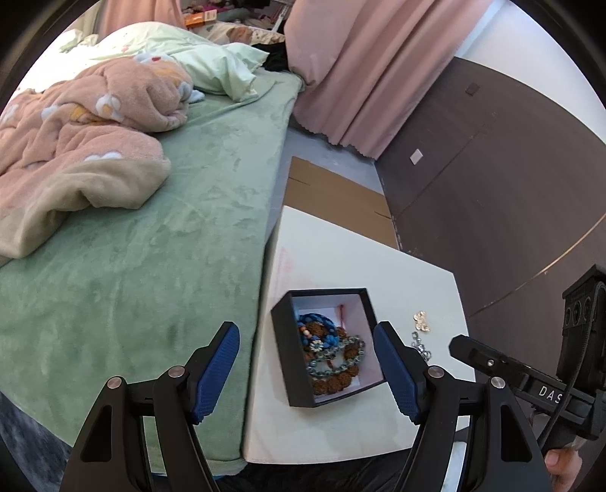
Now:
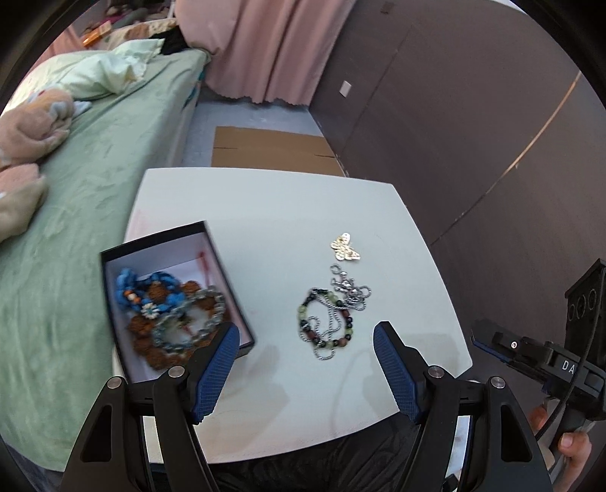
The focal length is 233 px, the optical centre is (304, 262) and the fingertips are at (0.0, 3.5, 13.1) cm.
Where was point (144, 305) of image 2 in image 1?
[313, 341]
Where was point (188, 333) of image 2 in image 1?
[330, 365]
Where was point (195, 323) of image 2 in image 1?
[336, 358]
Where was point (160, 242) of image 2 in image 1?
[332, 294]
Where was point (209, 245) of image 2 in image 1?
[366, 307]
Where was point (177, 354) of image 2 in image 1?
[320, 379]
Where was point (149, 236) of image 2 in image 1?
[329, 289]
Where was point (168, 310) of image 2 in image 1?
[329, 347]
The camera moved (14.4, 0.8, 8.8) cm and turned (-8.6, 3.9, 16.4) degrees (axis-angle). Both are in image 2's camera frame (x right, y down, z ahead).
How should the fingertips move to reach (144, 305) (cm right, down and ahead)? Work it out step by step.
Same point in image 1: (313, 341)
Lens distortion: too large to triangulate
Estimated depth ≈ 15.8 cm
Right of the camera ≈ -13.3 cm
Down from the camera ≈ 3.6 cm
From the fingertips = (right, down, depth) − fingertips = (-13.3, 3.6, 15.8) − (0.0, 3.5, 13.1) = (-13.3, 0.1, 2.7) cm
Between the fingers? no
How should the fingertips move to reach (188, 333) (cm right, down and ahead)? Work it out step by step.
Same point in image 1: (330, 365)
Lens distortion: too large to triangulate
Estimated depth ≈ 18.4 cm
Right of the camera ≈ -10.4 cm
Down from the camera ≈ 6.4 cm
From the fingertips = (right, down, depth) − fingertips = (-10.4, 6.4, 18.4) − (0.0, 3.5, 13.1) = (-10.4, 2.9, 5.3) cm
Between the fingers? no
